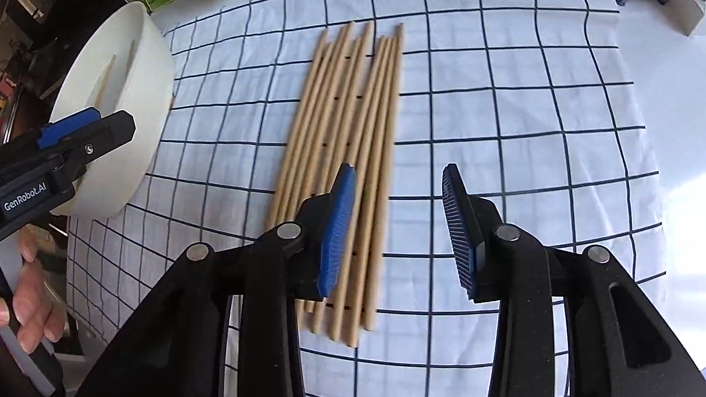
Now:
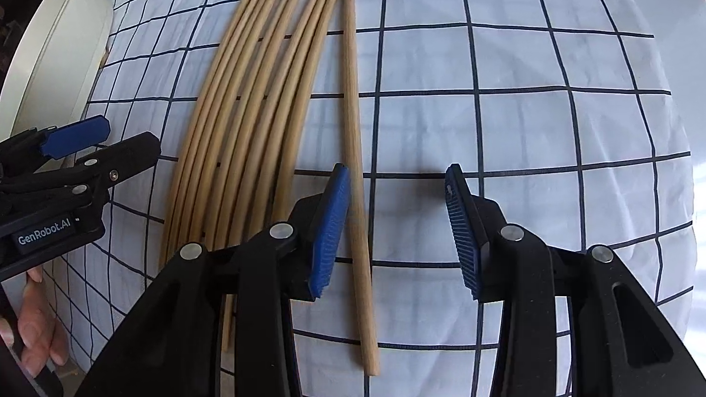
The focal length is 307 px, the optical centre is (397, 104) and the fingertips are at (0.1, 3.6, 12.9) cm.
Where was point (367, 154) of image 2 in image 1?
[427, 186]
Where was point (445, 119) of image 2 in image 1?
[479, 157]
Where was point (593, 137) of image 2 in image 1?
[580, 165]
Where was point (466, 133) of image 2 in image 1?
[492, 166]
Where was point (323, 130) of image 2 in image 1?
[396, 169]
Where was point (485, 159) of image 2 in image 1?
[506, 183]
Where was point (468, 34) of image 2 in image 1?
[492, 95]
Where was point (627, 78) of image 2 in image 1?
[608, 120]
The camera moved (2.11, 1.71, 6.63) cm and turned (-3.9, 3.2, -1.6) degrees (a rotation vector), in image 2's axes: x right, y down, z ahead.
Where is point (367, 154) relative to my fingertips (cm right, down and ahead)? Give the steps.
In image 1: (427, 186)
Lens distortion: small
With the camera's turn undone = (427, 186) rotated by (3.9, -3.2, 1.6) degrees = (407, 164)
Disparity in x = 407 - 367 = 40 px
Pixels from centre = 407 - 397 = 10 px
Depth = (focal length * move right - pixels from centre * move ahead) / disparity = (307 * 2.11 - 10 * 6.63) / 40 = (647.77 - 66.3) / 40 = 581.47 / 40 = 14.5 cm
Right of the camera = (x - centre x) * depth / focal length = (367 - 397) * 14.5 / 307 = -1.4 cm
Down from the camera = (y - centre y) * depth / focal length = (154 - 104) * 14.5 / 307 = 2.4 cm
From the fingertips = (right, down, depth) - fingertips = (-1.4, 2.4, 14.5) - (0.1, 3.6, 12.9) = (-1.5, -1.2, 1.6) cm
Would the fingertips close on that exact spot? no
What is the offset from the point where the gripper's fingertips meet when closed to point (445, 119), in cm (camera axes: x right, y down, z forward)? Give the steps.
In image 1: (479, 157)
Lens distortion: too large to triangulate
Estimated depth ~ 13.9 cm
Right of the camera = (x - centre x) * depth / focal length = (445 - 397) * 13.9 / 307 = 2.2 cm
Down from the camera = (y - centre y) * depth / focal length = (119 - 104) * 13.9 / 307 = 0.7 cm
From the fingertips = (right, down, depth) - fingertips = (2.2, 0.7, 13.9) - (0.1, 3.6, 12.9) = (2.1, -2.9, 1.0) cm
Would the fingertips close on that exact spot? no
